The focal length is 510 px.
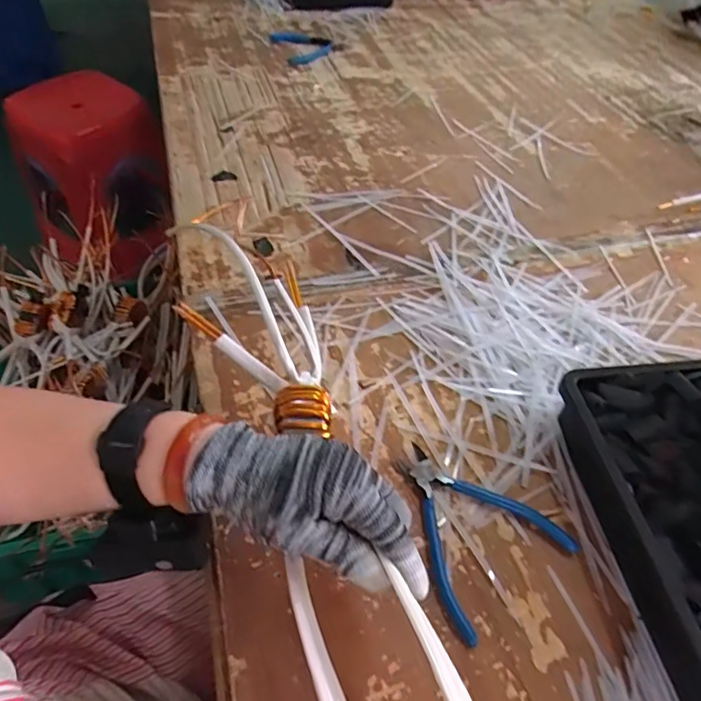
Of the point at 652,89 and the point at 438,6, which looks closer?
the point at 652,89

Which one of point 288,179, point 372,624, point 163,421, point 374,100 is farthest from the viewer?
point 374,100

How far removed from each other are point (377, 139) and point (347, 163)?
83mm

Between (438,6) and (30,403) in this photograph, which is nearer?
(30,403)

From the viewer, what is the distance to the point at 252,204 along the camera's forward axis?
2.112ft

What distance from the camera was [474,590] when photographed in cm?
38.5

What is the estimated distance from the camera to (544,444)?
1.510 feet

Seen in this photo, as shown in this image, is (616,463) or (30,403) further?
(616,463)

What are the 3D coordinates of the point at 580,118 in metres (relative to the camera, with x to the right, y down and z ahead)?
(0.390, -0.393, 0.863)

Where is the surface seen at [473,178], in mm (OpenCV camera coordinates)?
(172, -240, 713)

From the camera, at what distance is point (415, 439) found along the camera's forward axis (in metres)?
0.46

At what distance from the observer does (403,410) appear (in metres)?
0.48

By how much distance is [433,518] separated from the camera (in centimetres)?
41.1

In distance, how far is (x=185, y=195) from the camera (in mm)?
689

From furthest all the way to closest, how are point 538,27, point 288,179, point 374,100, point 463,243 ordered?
point 538,27 > point 374,100 > point 288,179 > point 463,243

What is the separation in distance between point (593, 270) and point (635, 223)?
0.388ft

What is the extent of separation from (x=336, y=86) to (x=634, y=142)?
1.645ft

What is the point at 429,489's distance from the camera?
42.0 cm

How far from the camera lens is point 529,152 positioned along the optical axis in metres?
0.78

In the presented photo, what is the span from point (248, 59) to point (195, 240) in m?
0.53

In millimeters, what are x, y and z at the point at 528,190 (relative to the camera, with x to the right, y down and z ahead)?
(248, -223, 710)

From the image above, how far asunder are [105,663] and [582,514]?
423 mm

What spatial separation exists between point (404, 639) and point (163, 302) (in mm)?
802
